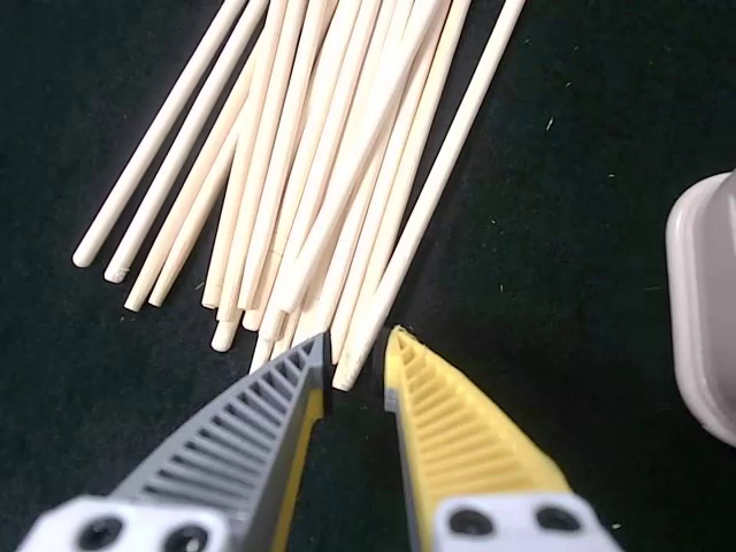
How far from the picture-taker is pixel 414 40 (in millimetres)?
156

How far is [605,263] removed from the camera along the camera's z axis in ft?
0.465

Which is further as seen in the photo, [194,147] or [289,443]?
[194,147]

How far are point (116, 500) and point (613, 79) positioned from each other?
160mm

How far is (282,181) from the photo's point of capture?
15.7cm

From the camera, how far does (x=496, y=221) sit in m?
0.149

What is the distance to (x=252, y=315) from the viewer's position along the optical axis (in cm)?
15.1

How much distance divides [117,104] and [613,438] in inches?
7.13

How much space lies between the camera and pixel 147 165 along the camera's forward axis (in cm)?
16.9

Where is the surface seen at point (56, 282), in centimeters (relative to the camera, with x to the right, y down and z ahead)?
(-9.5, 0.4, 16.7)

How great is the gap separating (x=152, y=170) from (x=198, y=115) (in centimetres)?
2.3

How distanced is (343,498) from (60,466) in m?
0.085

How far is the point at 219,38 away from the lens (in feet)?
0.568

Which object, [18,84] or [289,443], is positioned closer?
[289,443]

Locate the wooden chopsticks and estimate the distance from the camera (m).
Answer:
(321, 173), 0.155 m

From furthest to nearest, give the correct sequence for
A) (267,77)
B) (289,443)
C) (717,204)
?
(267,77), (717,204), (289,443)

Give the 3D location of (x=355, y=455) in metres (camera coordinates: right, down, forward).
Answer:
(0.000, 0.051, 0.142)

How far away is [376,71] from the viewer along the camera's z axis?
0.159 meters
